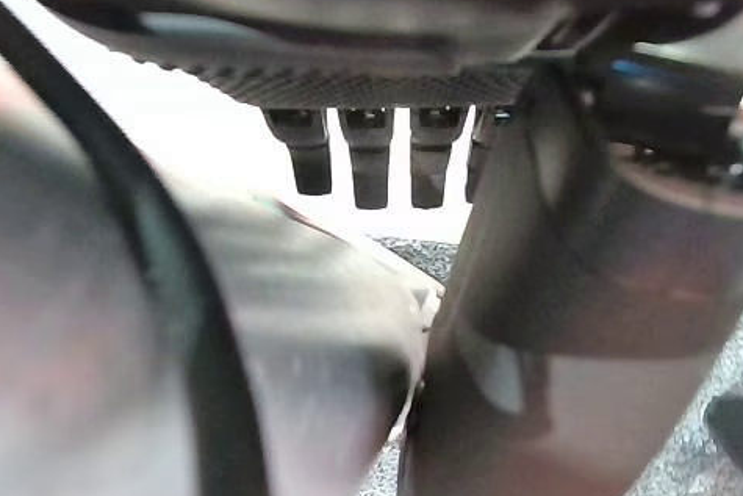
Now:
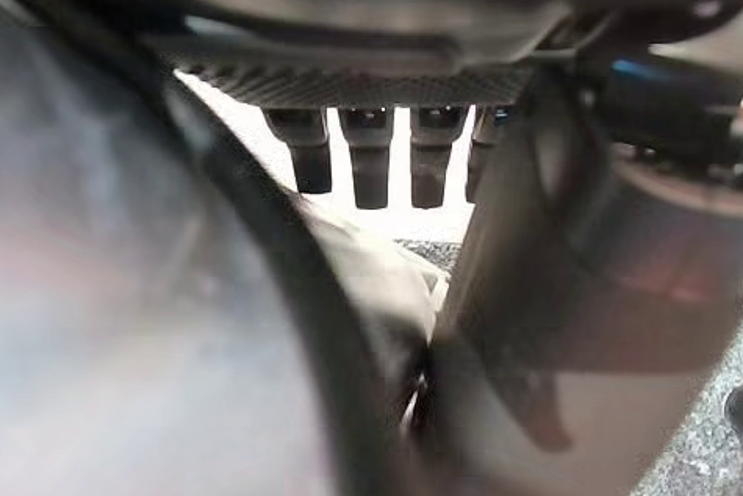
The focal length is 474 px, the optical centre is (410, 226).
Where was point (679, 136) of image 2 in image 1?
on the gripper
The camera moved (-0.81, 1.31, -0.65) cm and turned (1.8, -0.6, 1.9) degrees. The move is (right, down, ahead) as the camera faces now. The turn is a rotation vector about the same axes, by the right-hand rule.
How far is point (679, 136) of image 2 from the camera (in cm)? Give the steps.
Same point in image 1: it moves with the camera, so can't triangulate
Estimated depth: about 6.0 cm
